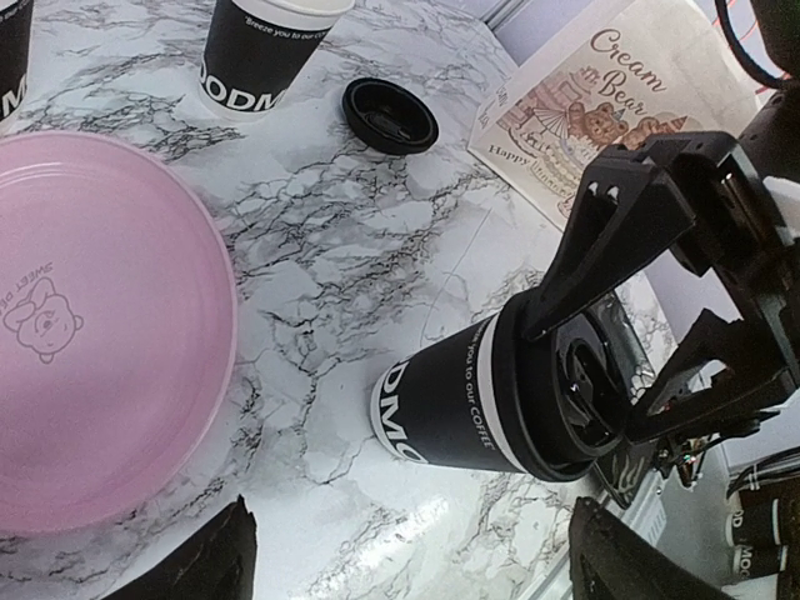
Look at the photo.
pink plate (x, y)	100,339
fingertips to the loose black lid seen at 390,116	Left 18 mm, then up 97 mm, then forward 335 mm.
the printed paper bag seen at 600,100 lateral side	Right.
